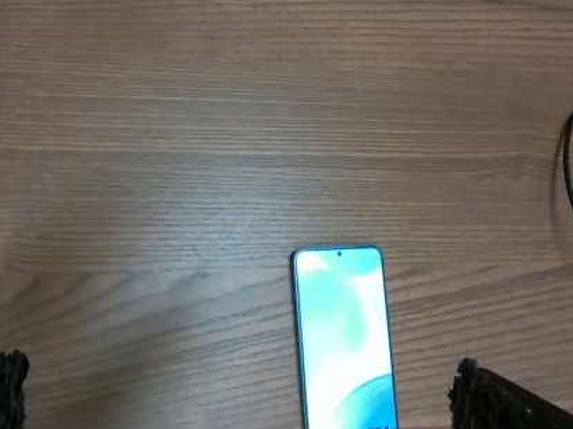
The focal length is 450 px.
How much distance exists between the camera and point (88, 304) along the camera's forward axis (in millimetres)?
307

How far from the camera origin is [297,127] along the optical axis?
0.378m

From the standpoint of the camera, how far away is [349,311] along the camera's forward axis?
0.356 m

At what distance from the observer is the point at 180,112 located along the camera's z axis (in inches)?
13.77

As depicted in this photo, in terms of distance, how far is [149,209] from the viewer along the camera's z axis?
330mm

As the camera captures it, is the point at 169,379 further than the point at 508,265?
No

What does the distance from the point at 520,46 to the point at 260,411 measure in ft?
1.367

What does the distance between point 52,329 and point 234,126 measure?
20.3 cm

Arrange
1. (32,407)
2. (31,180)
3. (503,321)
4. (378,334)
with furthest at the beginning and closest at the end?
(503,321) → (378,334) → (31,180) → (32,407)

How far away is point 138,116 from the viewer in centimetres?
33.9

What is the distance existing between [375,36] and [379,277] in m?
0.214

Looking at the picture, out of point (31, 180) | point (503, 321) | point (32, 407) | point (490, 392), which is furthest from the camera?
point (503, 321)

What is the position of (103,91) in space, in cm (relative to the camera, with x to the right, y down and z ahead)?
(-13.9, -9.4, 33.4)

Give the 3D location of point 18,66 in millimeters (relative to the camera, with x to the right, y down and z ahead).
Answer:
(-198, -110, 318)

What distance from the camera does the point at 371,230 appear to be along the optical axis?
1.257ft

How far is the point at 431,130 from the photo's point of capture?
0.417 m

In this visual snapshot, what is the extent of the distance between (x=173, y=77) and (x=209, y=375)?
0.230 m

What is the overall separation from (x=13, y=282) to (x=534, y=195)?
1.462 feet

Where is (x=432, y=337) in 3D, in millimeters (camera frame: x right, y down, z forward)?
(120, 102, 384)

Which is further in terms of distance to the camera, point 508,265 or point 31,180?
point 508,265

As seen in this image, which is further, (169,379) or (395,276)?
(395,276)

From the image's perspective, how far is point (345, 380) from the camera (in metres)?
0.347

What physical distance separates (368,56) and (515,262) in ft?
0.737
